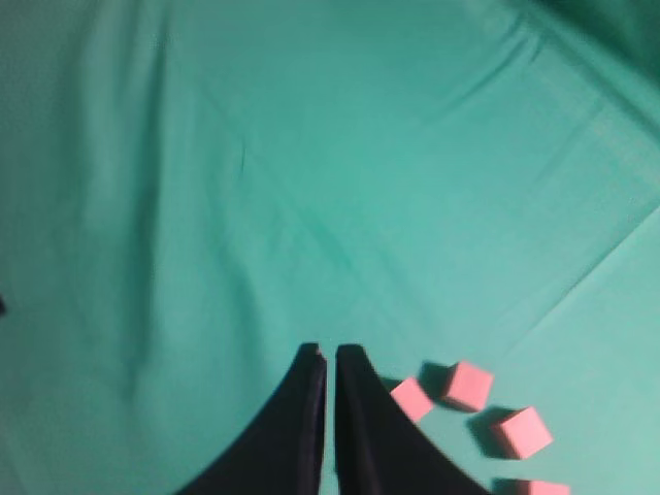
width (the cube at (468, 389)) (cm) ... 3
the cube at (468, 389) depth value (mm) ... 440
